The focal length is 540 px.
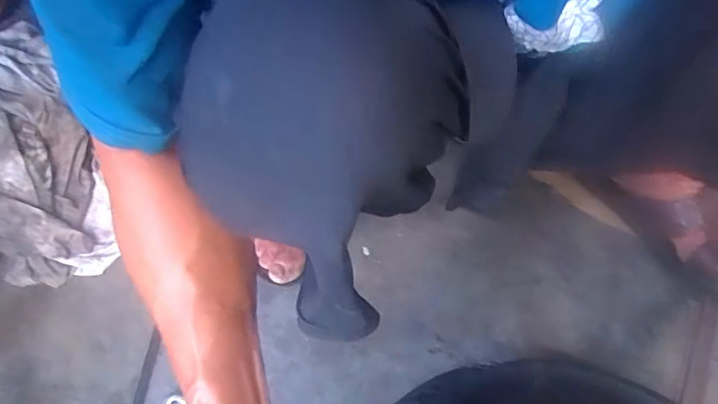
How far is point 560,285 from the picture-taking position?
21.07 inches

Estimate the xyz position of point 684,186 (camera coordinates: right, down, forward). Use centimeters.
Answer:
(30.2, -1.4, 50.1)

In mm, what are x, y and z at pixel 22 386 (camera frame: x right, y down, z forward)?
(-324, 178, 511)

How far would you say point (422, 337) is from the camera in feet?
1.755

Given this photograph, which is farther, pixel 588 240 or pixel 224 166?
pixel 588 240

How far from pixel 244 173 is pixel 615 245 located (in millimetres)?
415

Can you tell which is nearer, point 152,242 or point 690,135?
point 690,135

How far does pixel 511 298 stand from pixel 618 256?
0.381ft

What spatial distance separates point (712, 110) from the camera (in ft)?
0.852

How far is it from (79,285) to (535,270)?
47.8 cm

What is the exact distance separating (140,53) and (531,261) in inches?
16.63

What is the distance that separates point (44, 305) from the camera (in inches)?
21.88

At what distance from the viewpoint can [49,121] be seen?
0.600 metres

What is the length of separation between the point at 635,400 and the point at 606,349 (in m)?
0.086

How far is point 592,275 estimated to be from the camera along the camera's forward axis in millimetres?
535

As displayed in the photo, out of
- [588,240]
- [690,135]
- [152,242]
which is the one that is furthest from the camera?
[588,240]

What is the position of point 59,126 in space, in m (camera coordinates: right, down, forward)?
(-0.336, -0.084, 0.605)

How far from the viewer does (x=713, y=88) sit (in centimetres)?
25.8

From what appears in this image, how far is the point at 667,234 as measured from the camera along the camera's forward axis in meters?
0.526

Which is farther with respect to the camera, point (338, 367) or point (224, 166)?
point (338, 367)

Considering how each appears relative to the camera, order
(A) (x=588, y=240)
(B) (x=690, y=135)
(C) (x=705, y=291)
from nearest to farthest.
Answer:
1. (B) (x=690, y=135)
2. (C) (x=705, y=291)
3. (A) (x=588, y=240)

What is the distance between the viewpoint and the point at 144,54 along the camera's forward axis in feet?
0.872

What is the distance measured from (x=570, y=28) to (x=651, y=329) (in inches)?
13.77
